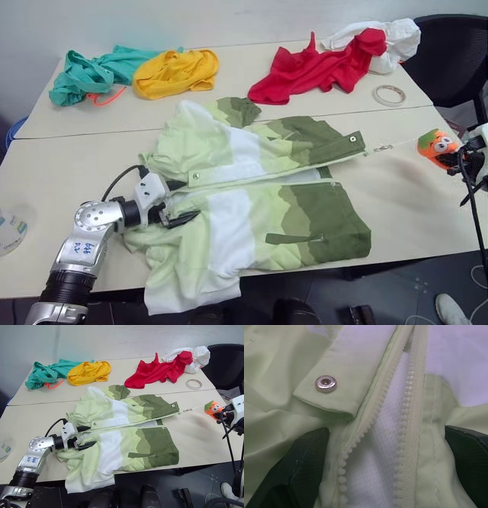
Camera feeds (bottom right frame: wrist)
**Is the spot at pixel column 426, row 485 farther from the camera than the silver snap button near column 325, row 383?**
No.

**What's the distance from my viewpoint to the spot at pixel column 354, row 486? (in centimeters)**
About 7.7 cm.

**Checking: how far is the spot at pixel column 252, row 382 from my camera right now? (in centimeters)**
About 9.9 cm.

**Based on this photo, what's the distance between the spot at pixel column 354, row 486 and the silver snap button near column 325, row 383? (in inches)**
About 2.2 in.

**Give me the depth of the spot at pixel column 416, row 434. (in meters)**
About 0.079 m.

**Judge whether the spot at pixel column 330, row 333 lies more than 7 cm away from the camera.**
Yes.

